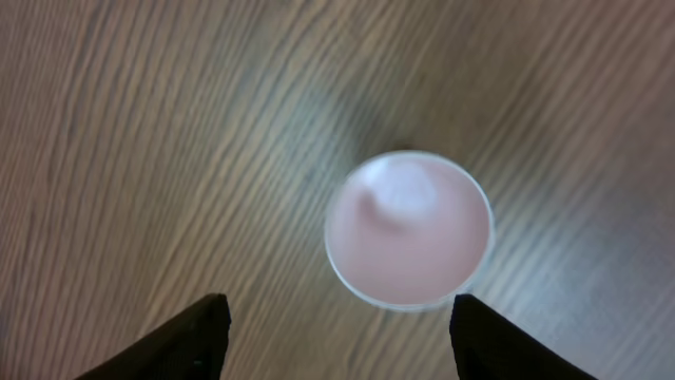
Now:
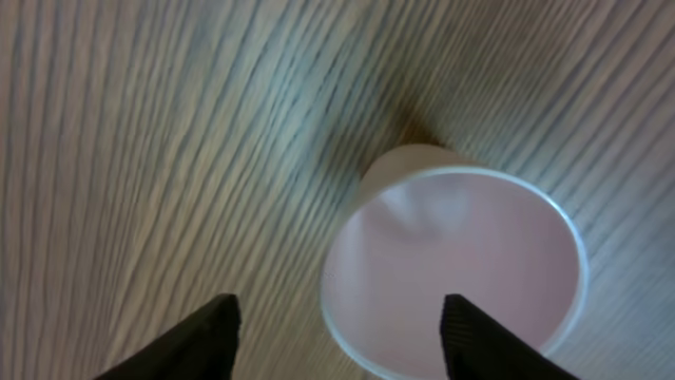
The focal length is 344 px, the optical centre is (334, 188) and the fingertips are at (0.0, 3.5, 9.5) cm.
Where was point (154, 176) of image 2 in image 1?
[201, 174]
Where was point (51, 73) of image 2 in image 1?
[137, 96]
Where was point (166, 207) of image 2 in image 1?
[207, 198]
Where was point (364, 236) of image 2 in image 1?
[358, 221]
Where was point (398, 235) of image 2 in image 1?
[384, 223]
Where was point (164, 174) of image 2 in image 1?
[209, 172]
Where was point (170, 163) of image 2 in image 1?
[215, 164]
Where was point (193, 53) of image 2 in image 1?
[241, 85]
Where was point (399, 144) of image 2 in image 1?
[387, 151]
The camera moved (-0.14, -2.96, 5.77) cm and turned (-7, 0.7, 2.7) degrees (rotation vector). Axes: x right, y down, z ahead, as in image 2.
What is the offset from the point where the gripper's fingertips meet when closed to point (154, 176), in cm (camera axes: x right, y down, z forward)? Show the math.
Same point in image 1: (201, 174)
Lens distortion: small
Without the rotation = (201, 174) rotated by (7, -0.7, -2.7) degrees = (193, 138)
Disparity in x = 193 - 154 = 39 px
Pixels from centre = 193 - 334 = -141 px
Depth = (focal length * move right - pixels from centre * move ahead) / disparity = (344 * (-0.14) - (-141) * 5.77) / 39 = (-48.16 - (-813.57)) / 39 = 765.41 / 39 = 19.6 cm
Right of the camera = (x - centre x) * depth / focal length = (154 - 334) * 19.6 / 344 = -10.3 cm
Down from the camera = (y - centre y) * depth / focal length = (176 - 188) * 19.6 / 344 = -0.7 cm
Offset = (right, down, depth) - fingertips = (-10.3, -0.7, 19.6) - (0.0, 3.5, 9.5) = (-10.3, -4.2, 10.1) cm
Between the fingers? no
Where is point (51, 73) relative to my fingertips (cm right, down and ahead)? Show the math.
Same point in image 1: (137, 96)
Lens distortion: small
Without the rotation = (137, 96) rotated by (7, -0.7, -2.7) degrees = (118, 58)
Disparity in x = 118 - 51 = 67 px
Pixels from centre = 118 - 334 = -216 px
Depth = (focal length * move right - pixels from centre * move ahead) / disparity = (344 * (-0.14) - (-216) * 5.77) / 67 = (-48.16 - (-1246.32)) / 67 = 1198.16 / 67 = 17.9 cm
Right of the camera ≈ -15.0 cm
Down from the camera ≈ -6.1 cm
Offset = (right, down, depth) - fingertips = (-15.0, -6.1, 17.9) - (0.0, 3.5, 9.5) = (-15.0, -9.6, 8.4) cm
Between the fingers? no
